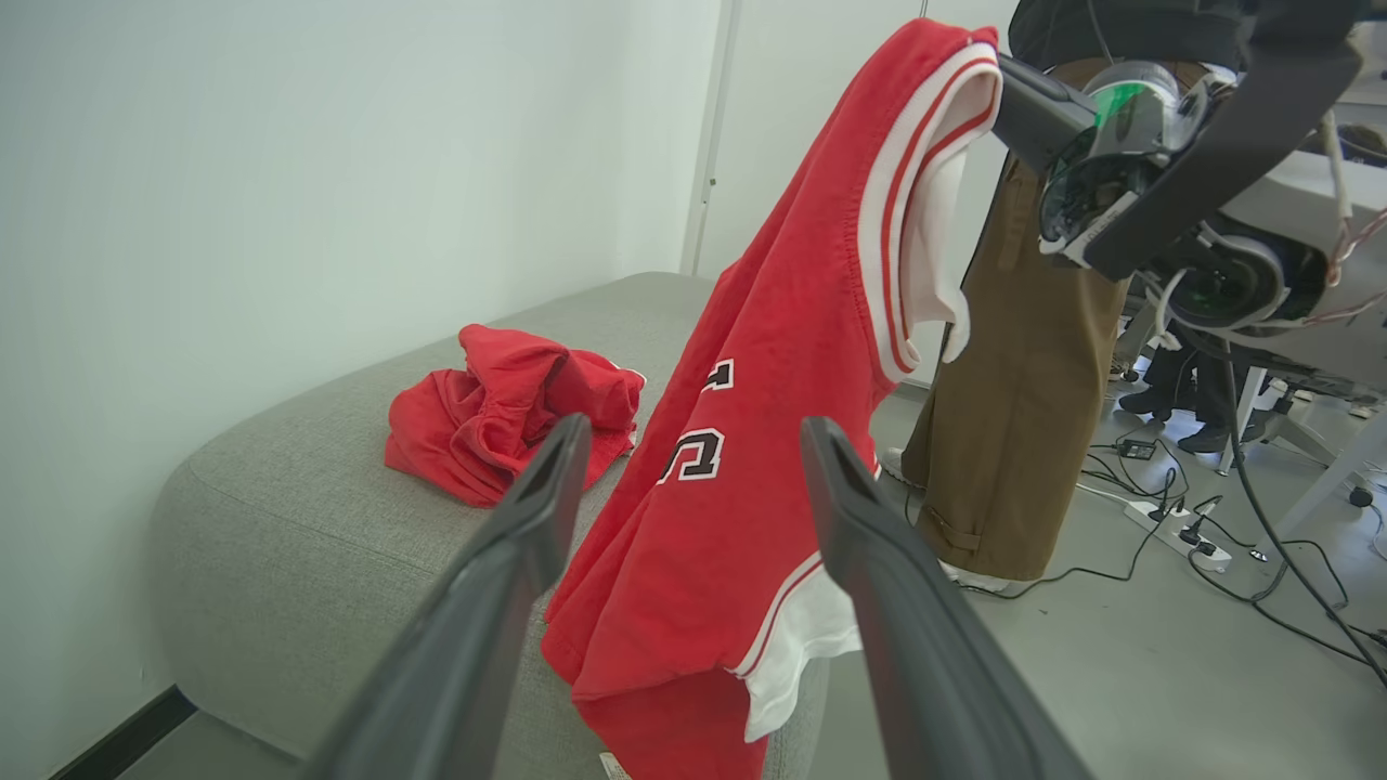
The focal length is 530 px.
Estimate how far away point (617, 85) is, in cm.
102.1
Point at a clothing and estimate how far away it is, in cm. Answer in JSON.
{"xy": [474, 418], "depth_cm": 36.1}
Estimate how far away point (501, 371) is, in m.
0.371
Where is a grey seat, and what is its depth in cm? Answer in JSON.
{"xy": [306, 540], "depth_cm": 36.0}
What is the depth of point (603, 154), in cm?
104.6
